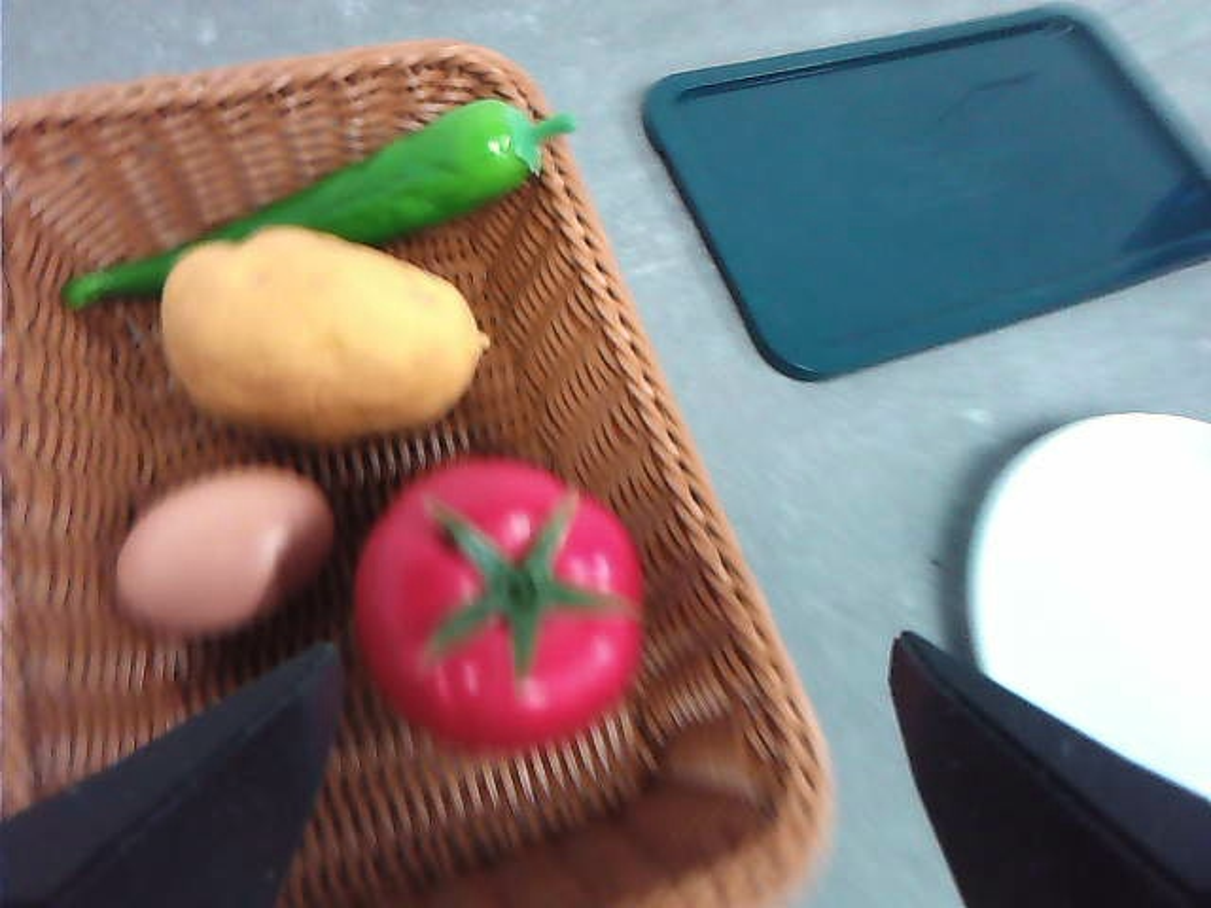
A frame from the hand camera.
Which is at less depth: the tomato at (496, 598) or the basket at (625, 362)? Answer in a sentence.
Between the tomato at (496, 598) and the basket at (625, 362), the one more in the foreground is the tomato.
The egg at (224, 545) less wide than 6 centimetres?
Yep.
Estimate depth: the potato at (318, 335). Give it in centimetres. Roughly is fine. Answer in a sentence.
The camera sees the potato at (318, 335) at a depth of 25 centimetres.
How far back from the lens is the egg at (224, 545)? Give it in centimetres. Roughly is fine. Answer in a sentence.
The estimated depth of the egg at (224, 545) from the camera is 24 centimetres.
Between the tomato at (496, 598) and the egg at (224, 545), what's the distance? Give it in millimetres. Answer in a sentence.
The actual distance between the tomato at (496, 598) and the egg at (224, 545) is close to 86 millimetres.
